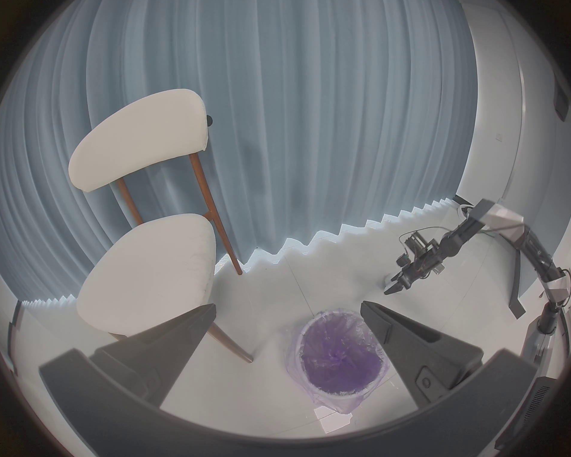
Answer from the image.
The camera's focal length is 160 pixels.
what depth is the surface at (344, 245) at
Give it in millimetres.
928 millimetres.
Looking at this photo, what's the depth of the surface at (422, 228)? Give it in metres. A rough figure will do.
1.00 metres.
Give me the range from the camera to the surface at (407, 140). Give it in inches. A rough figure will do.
29 inches.
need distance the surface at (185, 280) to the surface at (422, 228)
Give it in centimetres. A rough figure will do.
150 centimetres.
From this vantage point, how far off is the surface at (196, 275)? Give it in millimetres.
253 millimetres.
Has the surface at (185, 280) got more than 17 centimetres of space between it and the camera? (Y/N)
Y.
